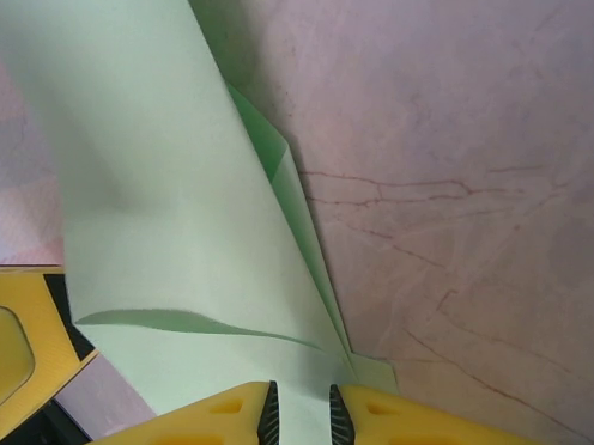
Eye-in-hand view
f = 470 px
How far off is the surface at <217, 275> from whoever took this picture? 99 millimetres.
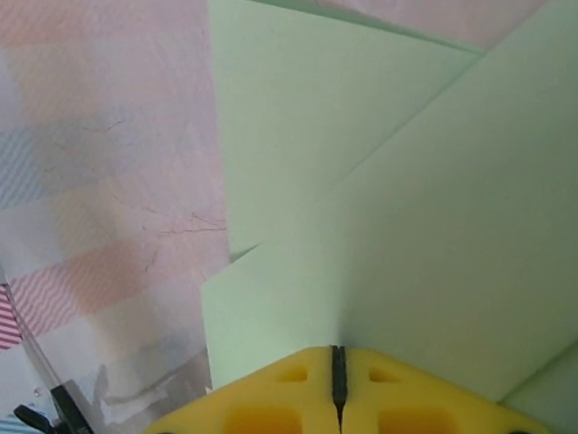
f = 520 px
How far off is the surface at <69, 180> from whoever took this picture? 220 millimetres.
